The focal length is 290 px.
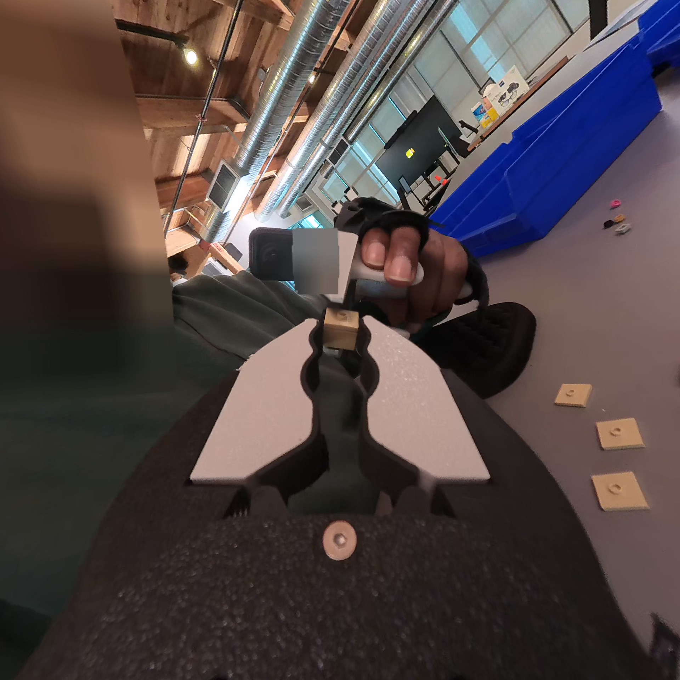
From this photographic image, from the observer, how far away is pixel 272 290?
1.356 feet

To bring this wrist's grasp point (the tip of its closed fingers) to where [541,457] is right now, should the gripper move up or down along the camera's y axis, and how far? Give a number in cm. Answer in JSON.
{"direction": "down", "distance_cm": 8.0}

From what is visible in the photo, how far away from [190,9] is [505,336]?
4.151 meters

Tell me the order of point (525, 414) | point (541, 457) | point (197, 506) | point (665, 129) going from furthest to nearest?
point (665, 129) → point (525, 414) → point (541, 457) → point (197, 506)

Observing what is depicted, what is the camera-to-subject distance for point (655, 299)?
194 millimetres

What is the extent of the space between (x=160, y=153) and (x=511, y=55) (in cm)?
600.4

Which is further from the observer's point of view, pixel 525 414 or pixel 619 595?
pixel 525 414

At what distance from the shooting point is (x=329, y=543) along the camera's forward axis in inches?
1.99

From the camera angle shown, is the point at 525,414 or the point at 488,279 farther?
the point at 488,279

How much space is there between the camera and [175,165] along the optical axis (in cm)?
381.0

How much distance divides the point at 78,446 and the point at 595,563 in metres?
0.285

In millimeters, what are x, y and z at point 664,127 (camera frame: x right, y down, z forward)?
(405, -264, 355)

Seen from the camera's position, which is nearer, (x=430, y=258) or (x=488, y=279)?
(x=430, y=258)

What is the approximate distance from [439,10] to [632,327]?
23.721 feet

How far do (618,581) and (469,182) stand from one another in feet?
2.020

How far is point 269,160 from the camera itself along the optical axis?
14.404 feet

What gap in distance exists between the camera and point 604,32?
1.101 meters

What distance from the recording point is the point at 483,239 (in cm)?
43.8

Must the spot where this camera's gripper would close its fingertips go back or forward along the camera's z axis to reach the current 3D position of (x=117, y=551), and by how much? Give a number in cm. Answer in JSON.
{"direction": "back", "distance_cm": 9.3}

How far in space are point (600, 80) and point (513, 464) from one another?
1.771ft

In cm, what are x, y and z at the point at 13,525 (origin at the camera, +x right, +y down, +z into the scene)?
(-19.6, 11.1, 17.1)

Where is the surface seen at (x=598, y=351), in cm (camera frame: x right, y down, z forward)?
(17.8, 0.8, 19.6)

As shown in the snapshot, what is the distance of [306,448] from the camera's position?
7.0 centimetres

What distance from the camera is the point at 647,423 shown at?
0.480 feet

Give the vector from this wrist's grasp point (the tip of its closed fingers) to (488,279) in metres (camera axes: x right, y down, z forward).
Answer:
(0.210, -0.077, 0.260)

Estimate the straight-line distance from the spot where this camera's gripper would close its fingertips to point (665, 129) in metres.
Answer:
0.516

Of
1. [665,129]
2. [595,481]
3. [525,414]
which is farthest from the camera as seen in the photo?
[665,129]
